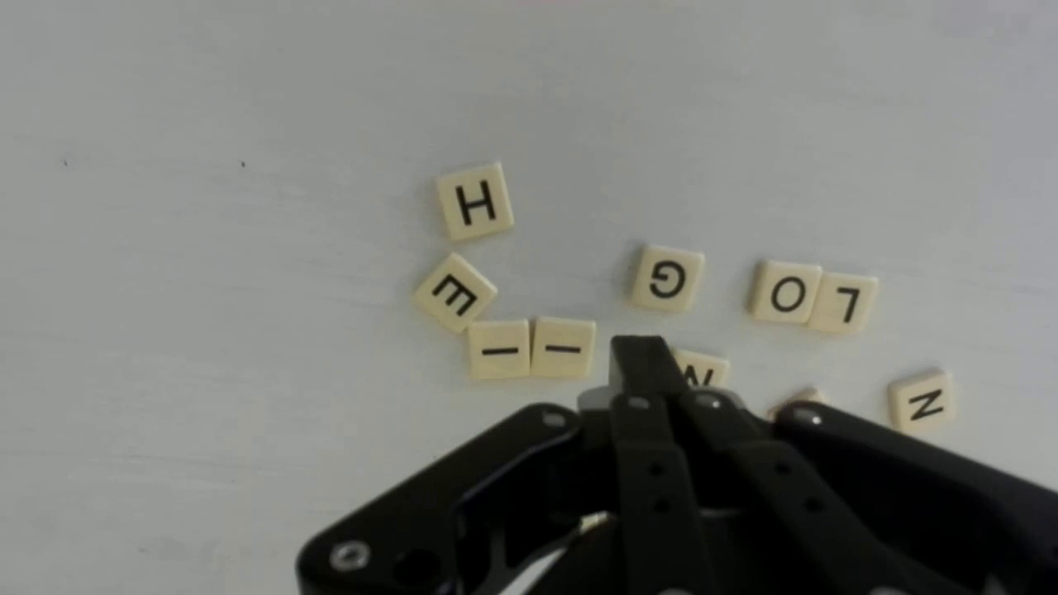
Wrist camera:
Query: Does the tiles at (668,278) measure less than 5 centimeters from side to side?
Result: yes
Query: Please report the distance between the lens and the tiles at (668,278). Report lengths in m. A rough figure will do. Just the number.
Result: 0.19
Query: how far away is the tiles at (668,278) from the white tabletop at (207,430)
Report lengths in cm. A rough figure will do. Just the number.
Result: 15
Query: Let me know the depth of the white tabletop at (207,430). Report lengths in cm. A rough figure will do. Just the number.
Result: 19
